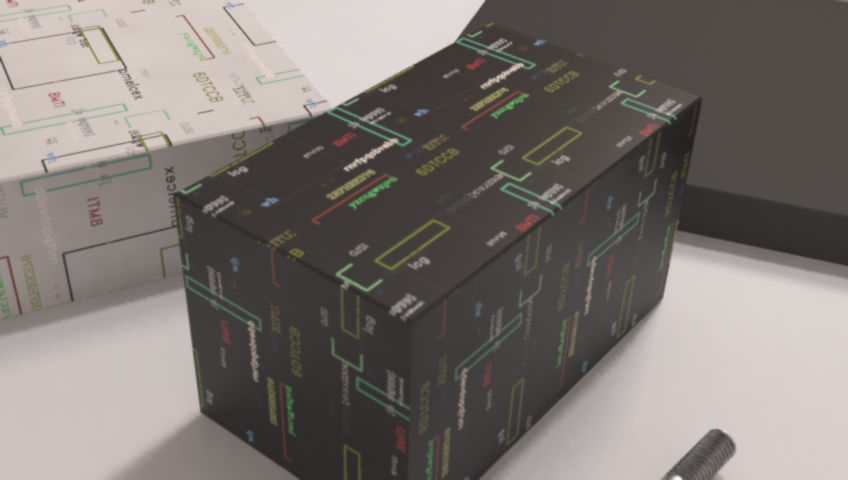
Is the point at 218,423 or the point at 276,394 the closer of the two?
the point at 276,394

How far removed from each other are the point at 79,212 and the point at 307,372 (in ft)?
0.388

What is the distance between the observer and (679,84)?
1.565 feet

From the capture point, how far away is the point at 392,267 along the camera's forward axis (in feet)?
0.880

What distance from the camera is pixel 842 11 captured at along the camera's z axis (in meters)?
0.544

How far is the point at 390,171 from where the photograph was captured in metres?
0.303

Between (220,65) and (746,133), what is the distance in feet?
0.683

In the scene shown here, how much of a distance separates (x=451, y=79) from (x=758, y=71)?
19.9cm

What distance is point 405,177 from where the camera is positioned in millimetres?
301

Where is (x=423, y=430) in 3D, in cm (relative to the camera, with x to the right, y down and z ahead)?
(0.0, 4.8, 27.8)

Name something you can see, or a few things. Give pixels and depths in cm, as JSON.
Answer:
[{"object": "box", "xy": [433, 258], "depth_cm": 27.2}]

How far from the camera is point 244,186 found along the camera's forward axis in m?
0.295

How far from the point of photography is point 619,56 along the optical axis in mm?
497

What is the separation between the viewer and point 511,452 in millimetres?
330

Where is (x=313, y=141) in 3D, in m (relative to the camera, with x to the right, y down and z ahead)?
(-0.031, -0.028, 0.315)

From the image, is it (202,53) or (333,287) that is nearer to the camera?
(333,287)

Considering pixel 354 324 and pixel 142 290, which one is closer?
pixel 354 324

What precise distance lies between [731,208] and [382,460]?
0.190 metres
